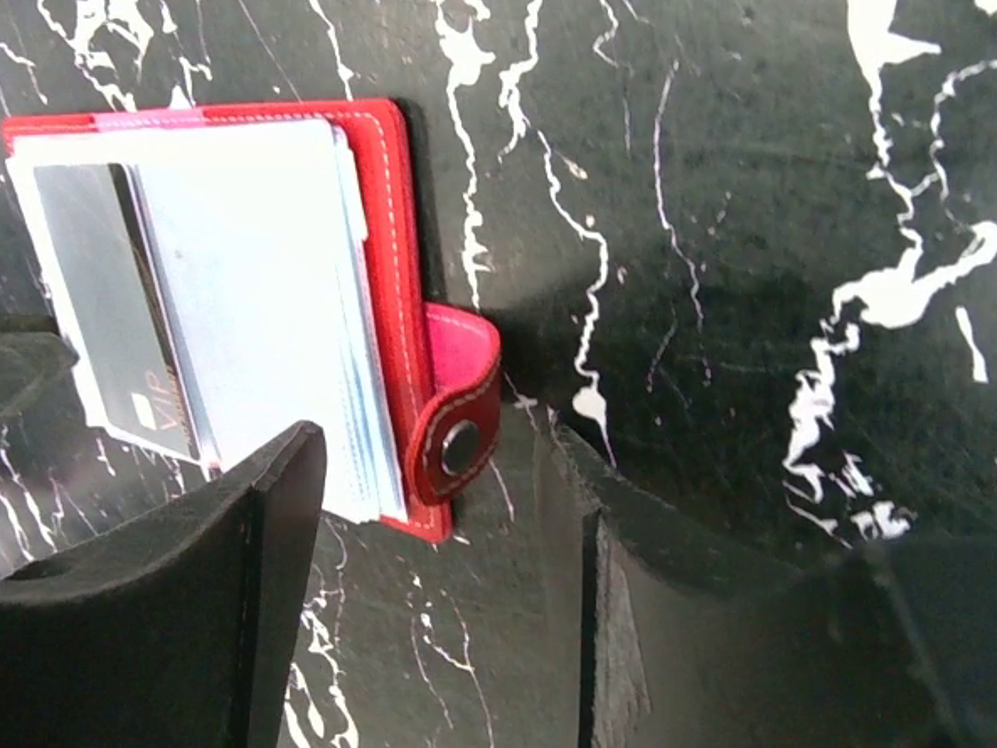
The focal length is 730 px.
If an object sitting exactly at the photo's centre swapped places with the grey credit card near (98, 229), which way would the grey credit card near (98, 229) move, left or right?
right

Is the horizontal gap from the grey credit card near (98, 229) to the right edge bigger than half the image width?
yes

